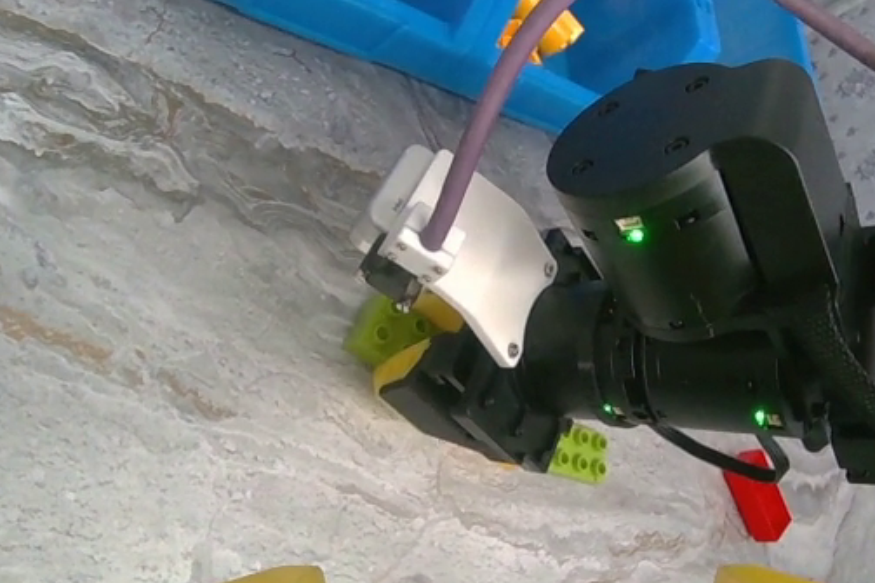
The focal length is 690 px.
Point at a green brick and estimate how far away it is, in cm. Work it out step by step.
Location: (580, 453)
Opposite edges: (575, 479), (588, 429)
Size in pixels = √((588 − 575)² + (479 − 429)²) = 52 px
True size ≈ 3.2 cm
Distance = focal length × true size / size in pixels = 690 × 3.2 / 52 = 42.5 cm
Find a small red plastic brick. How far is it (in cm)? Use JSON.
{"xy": [757, 500], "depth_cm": 51.4}
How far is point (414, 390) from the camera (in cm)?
28.8
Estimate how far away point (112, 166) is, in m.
0.29
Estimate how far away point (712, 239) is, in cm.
18.0
